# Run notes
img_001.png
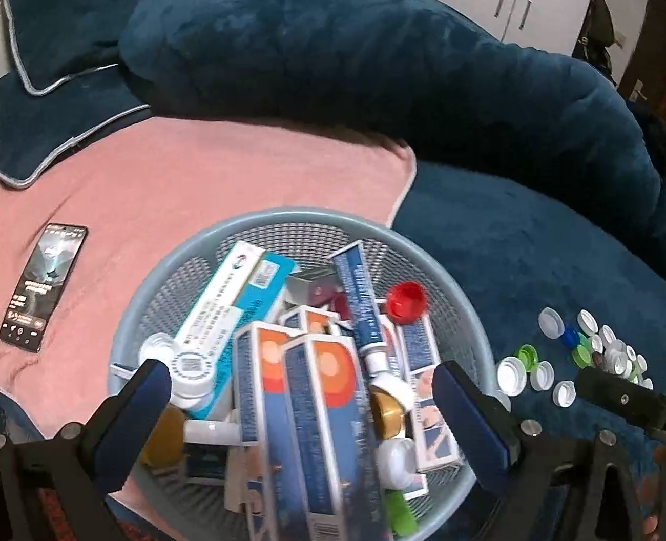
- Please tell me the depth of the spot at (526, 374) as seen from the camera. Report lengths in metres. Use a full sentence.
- The distance from the camera to the spot at (526, 374) is 0.279 meters.
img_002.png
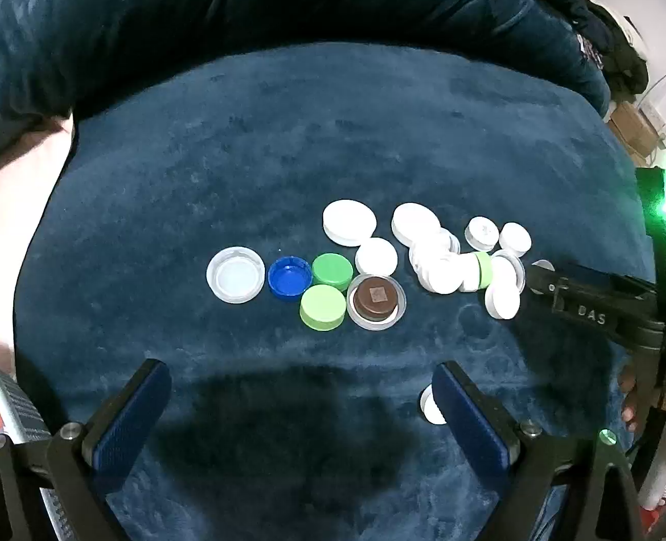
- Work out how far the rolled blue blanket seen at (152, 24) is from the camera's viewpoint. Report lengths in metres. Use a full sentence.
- The image puts the rolled blue blanket seen at (152, 24) at a depth of 0.242 meters.
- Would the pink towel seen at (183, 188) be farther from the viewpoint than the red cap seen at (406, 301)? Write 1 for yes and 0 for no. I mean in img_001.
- 1
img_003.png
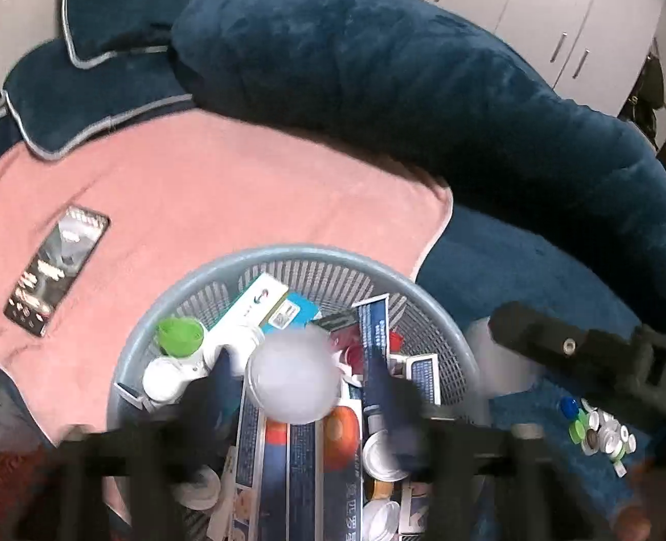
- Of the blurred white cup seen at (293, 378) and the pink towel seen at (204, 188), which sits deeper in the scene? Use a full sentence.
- For the blurred white cup seen at (293, 378) versus the pink towel seen at (204, 188), the deeper object is the pink towel.
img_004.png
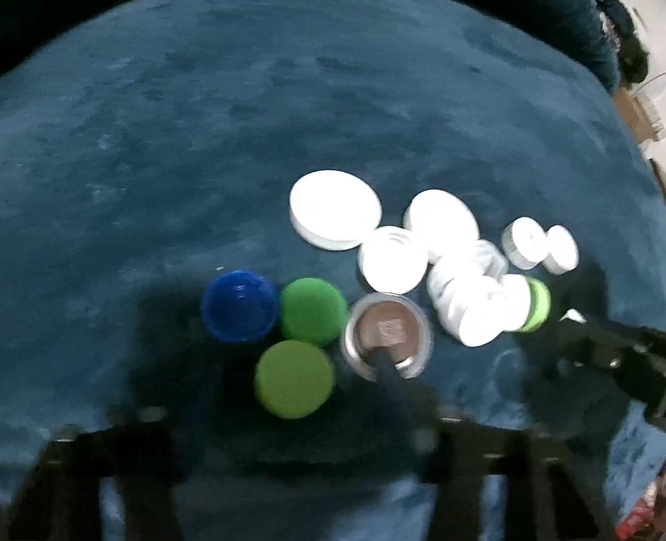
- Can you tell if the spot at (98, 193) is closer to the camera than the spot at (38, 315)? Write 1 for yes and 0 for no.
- 0
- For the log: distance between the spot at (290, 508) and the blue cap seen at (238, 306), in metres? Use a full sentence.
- The spot at (290, 508) and the blue cap seen at (238, 306) sit about 0.094 meters from each other.
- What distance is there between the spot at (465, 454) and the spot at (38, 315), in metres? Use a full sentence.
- The segment joining the spot at (465, 454) and the spot at (38, 315) has a length of 0.184 meters.
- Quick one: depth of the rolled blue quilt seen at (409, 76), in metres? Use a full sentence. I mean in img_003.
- The rolled blue quilt seen at (409, 76) appears at a camera distance of 0.394 meters.
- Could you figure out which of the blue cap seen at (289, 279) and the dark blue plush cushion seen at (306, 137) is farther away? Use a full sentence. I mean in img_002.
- Between the blue cap seen at (289, 279) and the dark blue plush cushion seen at (306, 137), the more distant from the lens is the dark blue plush cushion.
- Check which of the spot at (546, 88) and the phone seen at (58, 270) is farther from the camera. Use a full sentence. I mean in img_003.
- From the camera's viewpoint, the farther of the spot at (546, 88) and the phone seen at (58, 270) is the spot at (546, 88).
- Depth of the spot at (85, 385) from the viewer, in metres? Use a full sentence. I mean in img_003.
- The spot at (85, 385) has a depth from the camera of 0.193 meters.
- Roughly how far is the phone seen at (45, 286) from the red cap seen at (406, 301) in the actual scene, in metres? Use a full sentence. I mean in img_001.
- Measured point to point, the phone seen at (45, 286) and the red cap seen at (406, 301) are 0.352 meters apart.
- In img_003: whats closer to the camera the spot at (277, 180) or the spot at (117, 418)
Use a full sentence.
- Of the spot at (277, 180) and the spot at (117, 418), nearest the camera position is the spot at (117, 418).
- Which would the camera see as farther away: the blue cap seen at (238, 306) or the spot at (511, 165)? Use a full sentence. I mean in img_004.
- For the blue cap seen at (238, 306) versus the spot at (511, 165), the deeper object is the spot at (511, 165).
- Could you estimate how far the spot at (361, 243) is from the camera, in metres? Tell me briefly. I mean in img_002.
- The spot at (361, 243) sits 0.232 meters from the camera.
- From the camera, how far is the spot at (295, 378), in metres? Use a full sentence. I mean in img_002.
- The camera sees the spot at (295, 378) at a depth of 0.195 meters.
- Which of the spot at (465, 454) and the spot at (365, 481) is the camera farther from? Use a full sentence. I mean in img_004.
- In terms of distance to the camera, between the spot at (465, 454) and the spot at (365, 481) the larger belongs to the spot at (365, 481).
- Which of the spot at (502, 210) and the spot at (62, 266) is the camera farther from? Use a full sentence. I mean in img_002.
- Of the two, the spot at (502, 210) and the spot at (62, 266), the farther is the spot at (502, 210).
